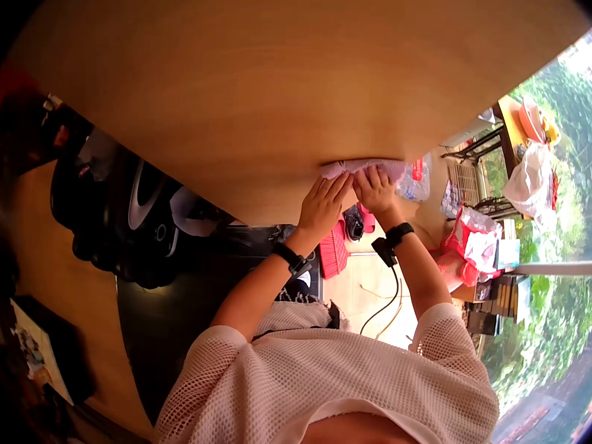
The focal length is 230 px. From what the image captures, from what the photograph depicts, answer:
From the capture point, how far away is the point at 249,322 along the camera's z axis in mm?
323

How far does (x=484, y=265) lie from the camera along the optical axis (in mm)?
1033

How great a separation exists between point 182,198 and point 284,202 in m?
0.581

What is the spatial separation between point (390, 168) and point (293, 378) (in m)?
0.318

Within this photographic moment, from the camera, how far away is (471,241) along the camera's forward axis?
976 millimetres

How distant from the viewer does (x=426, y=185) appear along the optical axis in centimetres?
125.1

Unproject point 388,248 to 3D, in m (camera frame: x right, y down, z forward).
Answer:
(0.189, 0.054, 0.439)

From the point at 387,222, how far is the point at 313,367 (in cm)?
32.7

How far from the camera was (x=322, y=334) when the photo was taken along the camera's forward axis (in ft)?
0.937

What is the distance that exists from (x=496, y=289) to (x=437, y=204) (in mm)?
793

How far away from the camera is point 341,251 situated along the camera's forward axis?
4.366 ft

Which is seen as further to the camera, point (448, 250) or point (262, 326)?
point (448, 250)

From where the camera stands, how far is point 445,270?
114.2 cm

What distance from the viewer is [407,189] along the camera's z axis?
1.335 metres

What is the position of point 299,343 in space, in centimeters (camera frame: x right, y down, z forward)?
(0.3, 15.8, 26.5)

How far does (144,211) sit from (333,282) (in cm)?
111.4

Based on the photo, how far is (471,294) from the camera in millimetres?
1114

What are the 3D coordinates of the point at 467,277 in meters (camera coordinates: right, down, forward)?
(1.016, 0.337, 1.041)

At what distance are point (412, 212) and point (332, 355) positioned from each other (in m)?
1.420
